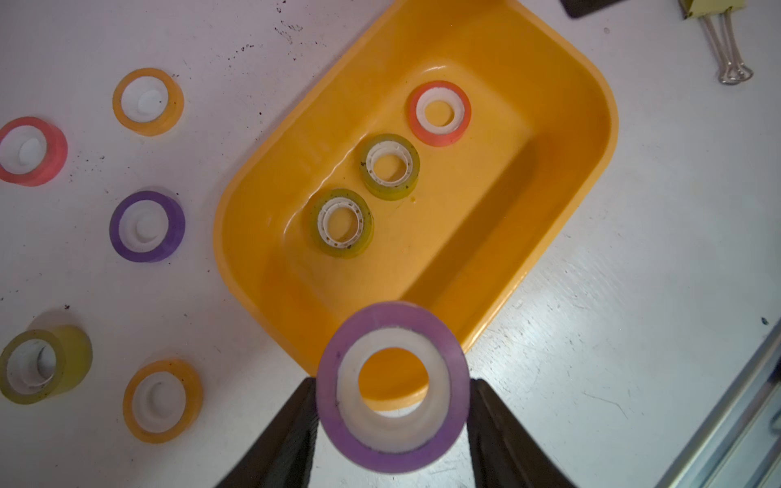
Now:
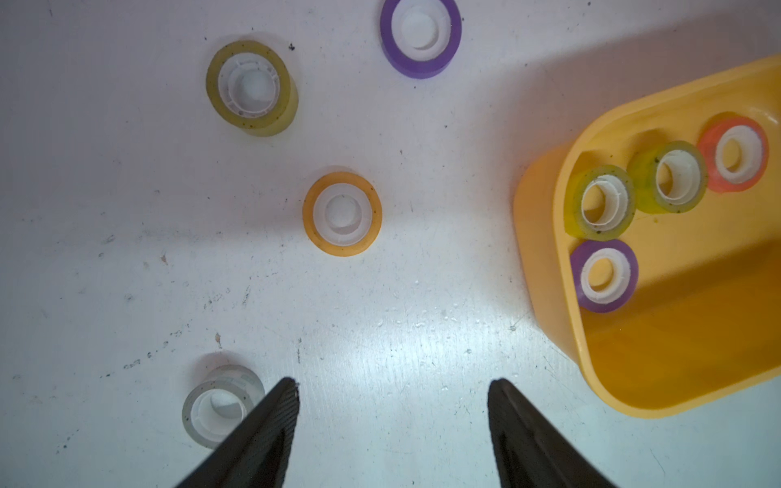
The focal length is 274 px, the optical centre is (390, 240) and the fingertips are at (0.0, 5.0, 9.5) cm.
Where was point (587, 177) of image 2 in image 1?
[313, 212]
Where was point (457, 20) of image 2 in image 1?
[170, 202]
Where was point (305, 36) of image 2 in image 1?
[73, 293]
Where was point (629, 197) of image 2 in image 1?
[359, 204]
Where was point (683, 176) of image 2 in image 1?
[400, 155]
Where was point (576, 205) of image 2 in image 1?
[318, 244]
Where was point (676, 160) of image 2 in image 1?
[384, 151]
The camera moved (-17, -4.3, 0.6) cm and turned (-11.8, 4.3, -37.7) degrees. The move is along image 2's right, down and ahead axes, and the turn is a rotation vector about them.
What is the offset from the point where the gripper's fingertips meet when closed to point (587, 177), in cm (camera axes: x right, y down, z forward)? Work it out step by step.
Same point in image 1: (313, 212)
Lens distortion: small
With the camera's turn undone = (313, 212) rotated by (11.8, -4.3, 37.7) degrees = (342, 103)
Disparity in x = 342 - 587 = -245 px
Pixels from centre = 342 - 390 = -48 px
Depth = (focal length * move right - pixels from centre * move ahead) / disparity = (274 * (-17) - (-48) * 0.6) / (-245) = (-4658 - (-28.8)) / (-245) = -4629.2 / (-245) = 18.9 cm
Right of the camera ~ 13.7 cm
Down from the camera ~ -4.1 cm
From the fingertips = (right, down, depth) - fingertips = (13.7, -4.1, 18.9) - (0.0, 5.0, 9.5) = (13.7, -9.1, 9.4) cm
Between the fingers? no
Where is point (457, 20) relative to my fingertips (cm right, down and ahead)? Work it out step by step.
Same point in image 1: (170, 202)
Lens distortion: small
With the camera's turn undone = (170, 202) rotated by (11.8, -4.3, 37.7) degrees = (211, -20)
Disparity in x = 211 - 457 = -246 px
Pixels from centre = 211 - 390 = -179 px
Depth = (focal length * move right - pixels from centre * move ahead) / disparity = (274 * (-17) - (-179) * 0.6) / (-246) = (-4658 - (-107.4)) / (-246) = -4550.6 / (-246) = 18.5 cm
Right of the camera ~ 4.6 cm
Down from the camera ~ -14.0 cm
From the fingertips = (right, down, depth) - fingertips = (4.6, -14.0, 18.5) - (0.0, 5.0, 9.5) = (4.6, -19.0, 9.0) cm
Between the fingers? no
